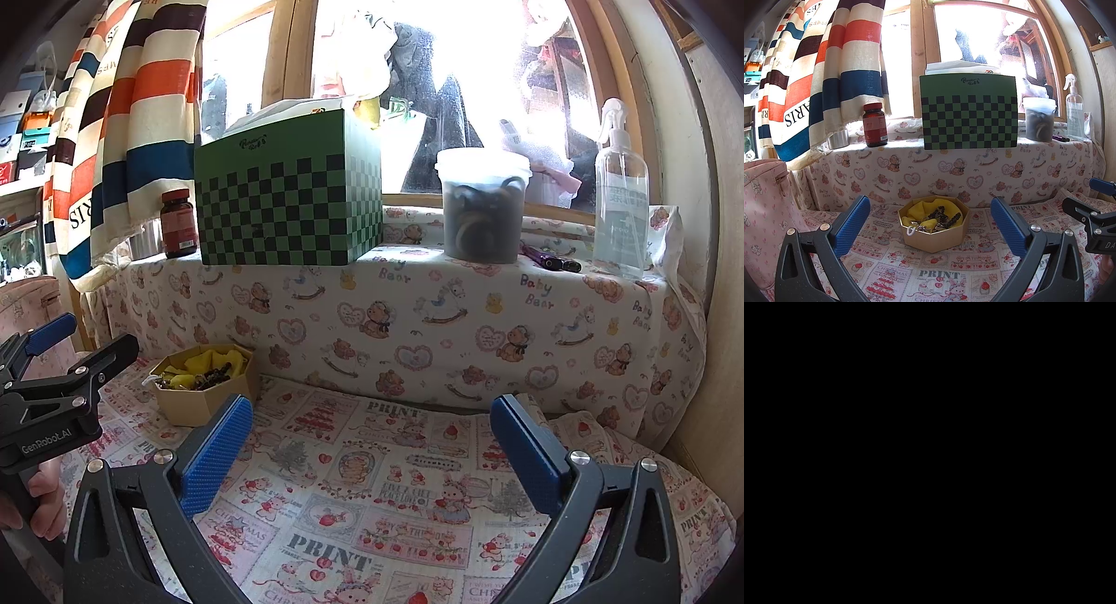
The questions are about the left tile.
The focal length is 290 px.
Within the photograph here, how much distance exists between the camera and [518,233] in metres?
0.239

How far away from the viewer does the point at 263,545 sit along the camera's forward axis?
0.128 meters

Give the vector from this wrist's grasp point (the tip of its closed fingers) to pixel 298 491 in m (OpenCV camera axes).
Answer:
(-0.056, 0.095, 0.047)

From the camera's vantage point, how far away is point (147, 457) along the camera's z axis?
0.548 ft

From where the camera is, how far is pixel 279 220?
0.232 metres

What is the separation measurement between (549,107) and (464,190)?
0.831 m

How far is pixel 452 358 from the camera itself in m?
0.261

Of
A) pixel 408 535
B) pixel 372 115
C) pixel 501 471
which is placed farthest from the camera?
pixel 372 115

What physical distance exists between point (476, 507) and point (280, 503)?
0.456 ft

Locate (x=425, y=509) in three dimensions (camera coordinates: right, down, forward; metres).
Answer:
(0.037, 0.135, 0.162)

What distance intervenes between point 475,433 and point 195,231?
45.6cm

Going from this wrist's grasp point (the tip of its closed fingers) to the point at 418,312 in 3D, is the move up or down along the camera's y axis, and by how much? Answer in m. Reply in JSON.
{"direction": "up", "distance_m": 0.038}

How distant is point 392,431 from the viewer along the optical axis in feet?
0.809

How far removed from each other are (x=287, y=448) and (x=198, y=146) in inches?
17.19

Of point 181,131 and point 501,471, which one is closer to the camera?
point 501,471

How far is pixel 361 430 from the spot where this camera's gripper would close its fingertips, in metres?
0.140

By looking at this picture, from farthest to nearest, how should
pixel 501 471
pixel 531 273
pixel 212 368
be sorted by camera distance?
pixel 212 368, pixel 531 273, pixel 501 471

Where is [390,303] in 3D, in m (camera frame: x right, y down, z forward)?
(0.016, -0.009, 0.259)

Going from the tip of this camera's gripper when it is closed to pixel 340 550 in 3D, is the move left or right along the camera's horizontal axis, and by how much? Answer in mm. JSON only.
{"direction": "left", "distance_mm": 20}

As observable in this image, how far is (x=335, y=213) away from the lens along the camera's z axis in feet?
0.716

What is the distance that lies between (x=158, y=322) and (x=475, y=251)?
1.529 ft

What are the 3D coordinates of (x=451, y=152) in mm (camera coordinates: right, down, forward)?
(74, -149, 226)

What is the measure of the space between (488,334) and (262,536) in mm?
245

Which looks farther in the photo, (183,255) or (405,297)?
(183,255)

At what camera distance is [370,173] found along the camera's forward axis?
0.271 metres

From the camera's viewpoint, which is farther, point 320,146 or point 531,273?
point 531,273

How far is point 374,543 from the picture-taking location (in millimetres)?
137
